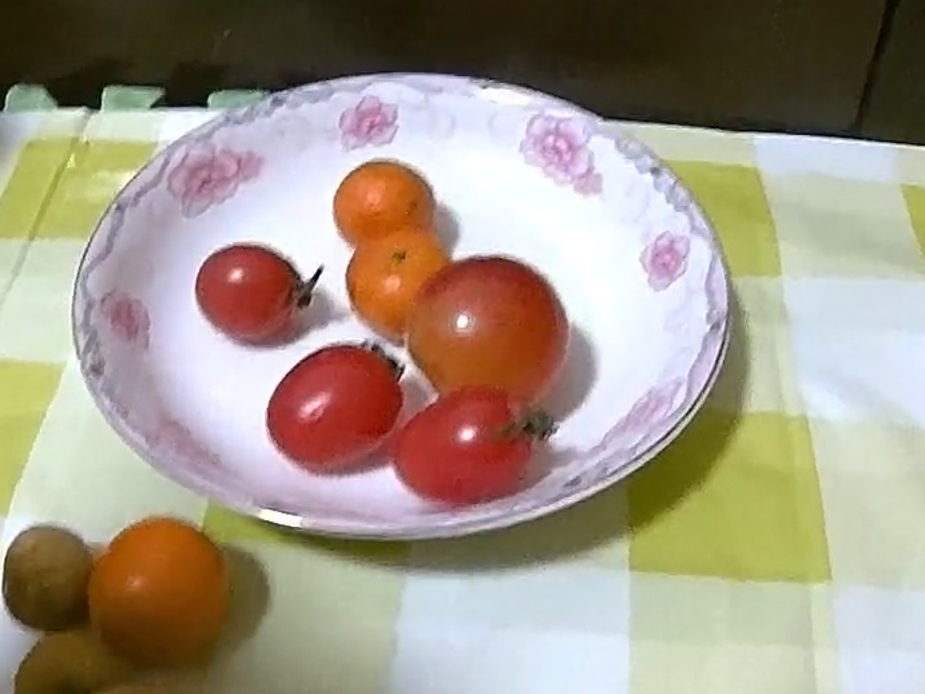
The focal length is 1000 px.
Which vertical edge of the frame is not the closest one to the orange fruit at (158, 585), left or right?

Right

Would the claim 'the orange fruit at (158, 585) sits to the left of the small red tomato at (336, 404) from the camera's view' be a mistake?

No

